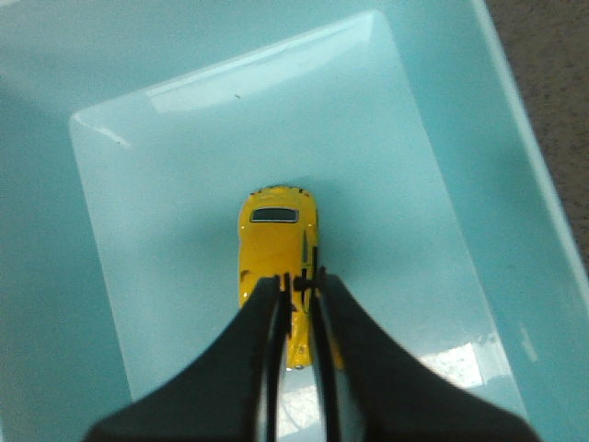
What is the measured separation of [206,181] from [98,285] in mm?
90

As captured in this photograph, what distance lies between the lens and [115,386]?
261 millimetres

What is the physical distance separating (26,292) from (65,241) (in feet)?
0.150

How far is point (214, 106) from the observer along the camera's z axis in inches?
11.43

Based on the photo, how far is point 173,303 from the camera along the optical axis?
10.93 inches

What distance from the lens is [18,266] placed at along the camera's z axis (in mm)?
217

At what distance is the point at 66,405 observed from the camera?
0.718 ft

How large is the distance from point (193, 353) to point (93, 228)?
101mm

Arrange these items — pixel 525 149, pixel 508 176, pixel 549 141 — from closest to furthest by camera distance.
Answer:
pixel 525 149 < pixel 508 176 < pixel 549 141

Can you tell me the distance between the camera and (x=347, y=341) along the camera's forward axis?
0.083 meters

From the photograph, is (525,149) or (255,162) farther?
(255,162)

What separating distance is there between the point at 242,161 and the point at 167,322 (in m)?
0.109

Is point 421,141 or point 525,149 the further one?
point 421,141

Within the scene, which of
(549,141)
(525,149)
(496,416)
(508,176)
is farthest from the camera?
(549,141)

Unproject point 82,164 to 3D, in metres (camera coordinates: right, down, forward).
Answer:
(-0.138, -0.023, 0.294)

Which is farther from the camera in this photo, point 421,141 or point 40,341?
point 421,141

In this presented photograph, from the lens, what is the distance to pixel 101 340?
0.262 metres

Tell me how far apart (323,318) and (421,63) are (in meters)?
0.202

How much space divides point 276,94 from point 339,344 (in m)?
0.226

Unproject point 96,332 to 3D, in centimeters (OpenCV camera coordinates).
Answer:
(-11.3, 7.5, 25.9)

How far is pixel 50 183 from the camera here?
260 mm

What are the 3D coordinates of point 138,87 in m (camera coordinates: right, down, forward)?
(-0.101, -0.072, 0.291)

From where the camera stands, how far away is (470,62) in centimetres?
19.9
